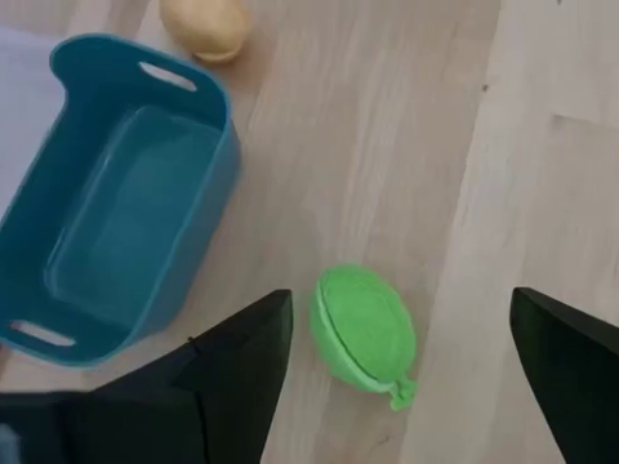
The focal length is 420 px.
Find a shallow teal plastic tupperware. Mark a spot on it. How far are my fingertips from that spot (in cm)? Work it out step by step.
Where the fingertips would meet: at (400, 304), depth ≈ 10.9 cm
Shallow teal plastic tupperware: at (81, 270), depth ≈ 23.6 cm
Ahead = object depth − fingertip depth = 23.6 − 10.9 = 12.7 cm
Right of the fingertips ≈ -17.0 cm
Down from the fingertips ≈ 0.3 cm
Straight-line distance = √(ahead² + right² + down²) = √(12.7² + (-17.0)² + 0.3²) = 21.2 cm
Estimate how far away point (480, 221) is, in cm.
25.1
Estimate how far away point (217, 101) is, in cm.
21.9
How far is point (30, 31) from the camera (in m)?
0.269
